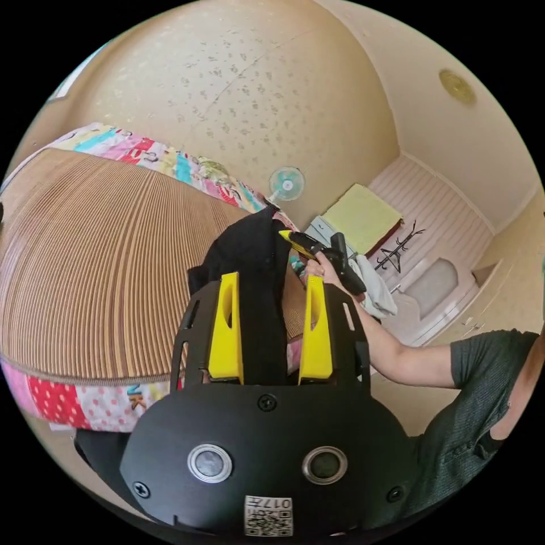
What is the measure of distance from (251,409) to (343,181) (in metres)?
2.485

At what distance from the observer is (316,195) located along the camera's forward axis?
188.0cm

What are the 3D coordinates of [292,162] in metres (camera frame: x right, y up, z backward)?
(0.177, 1.161, -1.400)

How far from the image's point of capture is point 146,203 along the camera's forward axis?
1.162 ft

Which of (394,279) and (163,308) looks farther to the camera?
(394,279)

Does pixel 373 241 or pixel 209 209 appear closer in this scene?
pixel 209 209

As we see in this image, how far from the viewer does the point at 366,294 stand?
71.4 centimetres

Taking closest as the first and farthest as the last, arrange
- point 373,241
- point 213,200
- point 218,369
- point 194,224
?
point 218,369, point 194,224, point 213,200, point 373,241

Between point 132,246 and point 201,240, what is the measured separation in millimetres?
204

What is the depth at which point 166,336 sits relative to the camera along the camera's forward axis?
0.209m

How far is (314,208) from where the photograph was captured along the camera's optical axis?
6.708 ft

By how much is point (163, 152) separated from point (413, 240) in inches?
111.31

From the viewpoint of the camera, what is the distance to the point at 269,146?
117.8 cm

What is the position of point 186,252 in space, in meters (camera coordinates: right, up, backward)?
(-0.221, 0.059, -0.361)

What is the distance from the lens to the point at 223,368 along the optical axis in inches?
2.42

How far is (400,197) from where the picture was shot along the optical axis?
1.872 meters

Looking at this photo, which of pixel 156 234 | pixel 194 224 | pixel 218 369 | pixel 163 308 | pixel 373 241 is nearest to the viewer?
pixel 218 369

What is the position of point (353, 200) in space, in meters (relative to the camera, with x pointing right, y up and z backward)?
(1.106, 1.076, -1.970)

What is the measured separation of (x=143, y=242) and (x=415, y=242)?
267.1 cm

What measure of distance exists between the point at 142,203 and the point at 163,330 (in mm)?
387

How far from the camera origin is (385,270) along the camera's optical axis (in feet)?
6.290

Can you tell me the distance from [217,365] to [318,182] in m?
2.129

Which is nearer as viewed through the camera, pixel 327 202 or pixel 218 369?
pixel 218 369
